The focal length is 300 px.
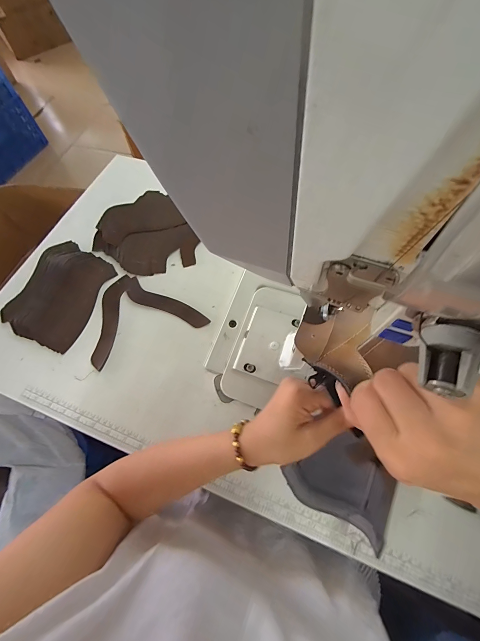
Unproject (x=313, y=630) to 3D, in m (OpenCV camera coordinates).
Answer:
(0.064, 0.271, 0.264)

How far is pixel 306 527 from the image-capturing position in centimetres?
35.0

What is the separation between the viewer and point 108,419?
1.370 feet

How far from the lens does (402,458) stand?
0.16 m

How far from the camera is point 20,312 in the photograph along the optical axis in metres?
0.48

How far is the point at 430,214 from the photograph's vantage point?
8.9 cm

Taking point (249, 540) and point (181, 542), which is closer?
point (181, 542)

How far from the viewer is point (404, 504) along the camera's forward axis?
352 millimetres

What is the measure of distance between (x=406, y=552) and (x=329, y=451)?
0.418ft

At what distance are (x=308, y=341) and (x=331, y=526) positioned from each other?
24.8 cm

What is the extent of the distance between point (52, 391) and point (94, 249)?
0.26 m

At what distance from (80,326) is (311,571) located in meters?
0.46

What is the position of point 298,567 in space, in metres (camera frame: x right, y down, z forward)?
(0.068, 0.288, 0.351)

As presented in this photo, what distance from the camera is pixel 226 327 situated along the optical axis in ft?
1.51

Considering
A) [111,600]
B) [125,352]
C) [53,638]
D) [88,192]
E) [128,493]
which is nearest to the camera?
[53,638]

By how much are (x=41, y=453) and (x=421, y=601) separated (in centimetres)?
65.6

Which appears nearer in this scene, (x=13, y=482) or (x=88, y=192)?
(x=13, y=482)

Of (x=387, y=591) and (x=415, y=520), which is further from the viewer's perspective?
(x=387, y=591)

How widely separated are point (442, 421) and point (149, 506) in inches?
10.76

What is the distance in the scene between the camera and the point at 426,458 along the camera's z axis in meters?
0.15

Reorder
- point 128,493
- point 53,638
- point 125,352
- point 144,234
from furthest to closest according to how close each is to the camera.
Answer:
1. point 144,234
2. point 125,352
3. point 128,493
4. point 53,638

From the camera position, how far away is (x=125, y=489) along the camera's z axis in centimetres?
29.8

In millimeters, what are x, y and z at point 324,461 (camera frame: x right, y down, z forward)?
(103, 172, 368)
